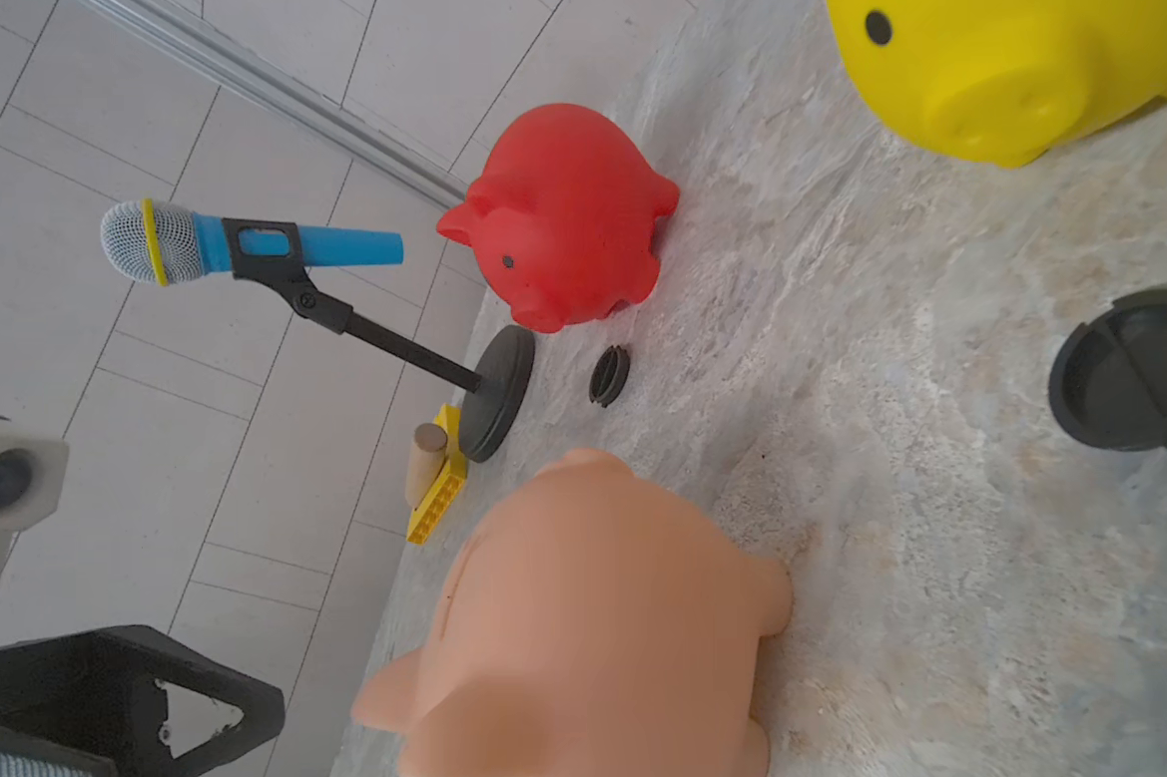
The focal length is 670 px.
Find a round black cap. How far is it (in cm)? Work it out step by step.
Location: (1137, 381)
Edge pixels: (1140, 292), (1140, 450)
Apparent size = 450 − 292 = 158 px
Real size ≈ 3.6 cm
Depth = focal length × real size / apparent size = 670 × 3.6 / 158 = 15.3 cm
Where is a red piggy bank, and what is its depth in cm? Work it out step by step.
Location: (565, 206)
Edge pixels: (496, 293), (639, 150)
Apparent size = √((639 − 496)² + (293 − 150)²) = 202 px
Real size ≈ 11.4 cm
Depth = focal length × real size / apparent size = 670 × 11.4 / 202 = 37.8 cm
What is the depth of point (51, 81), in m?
0.65
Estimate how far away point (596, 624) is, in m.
0.18
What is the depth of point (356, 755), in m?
0.59
